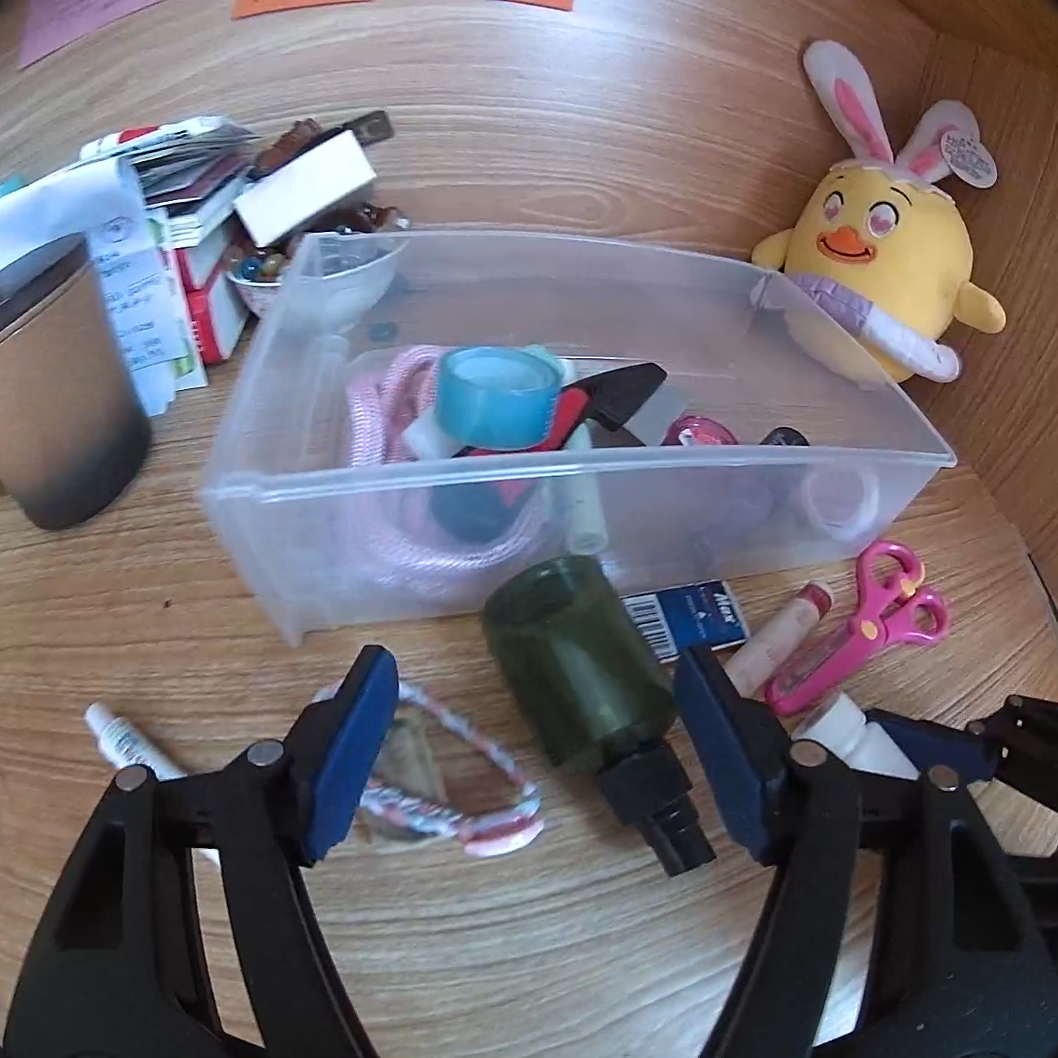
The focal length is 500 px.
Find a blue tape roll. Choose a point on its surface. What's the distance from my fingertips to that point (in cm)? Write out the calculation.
Where the fingertips would meet: pixel (536, 656), depth: about 13.1 cm
Blue tape roll: pixel (498, 395), depth: about 14.0 cm
Ahead = object depth - fingertip depth = 14.0 - 13.1 = 0.9 cm
Right of the fingertips: about -1.1 cm
Down from the fingertips: about -7.3 cm
Distance = sqrt(ahead^2 + right^2 + down^2) = sqrt(0.9^2 + (-1.1)^2 + (-7.3)^2) = 7.4 cm
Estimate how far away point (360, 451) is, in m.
0.169
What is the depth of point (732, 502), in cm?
14.3
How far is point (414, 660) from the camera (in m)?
0.156
